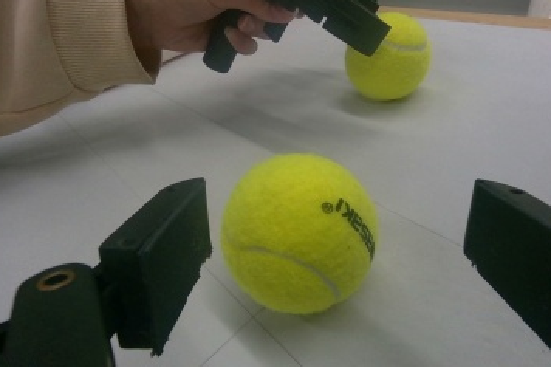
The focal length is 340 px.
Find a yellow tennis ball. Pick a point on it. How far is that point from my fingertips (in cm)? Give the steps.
Where the fingertips would meet: pixel (332, 200), depth ≈ 11.2 cm
Yellow tennis ball: pixel (301, 216), depth ≈ 11.6 cm
Ahead = object depth − fingertip depth = 11.6 − 11.2 = 0.4 cm
Right of the fingertips ≈ -1.0 cm
Down from the fingertips ≈ 0.6 cm
Distance = √(ahead² + right² + down²) = √(0.4² + (-1.0)² + 0.6²) = 1.2 cm
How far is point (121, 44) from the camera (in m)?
0.25
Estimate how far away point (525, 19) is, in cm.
42.8
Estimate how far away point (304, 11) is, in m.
0.21
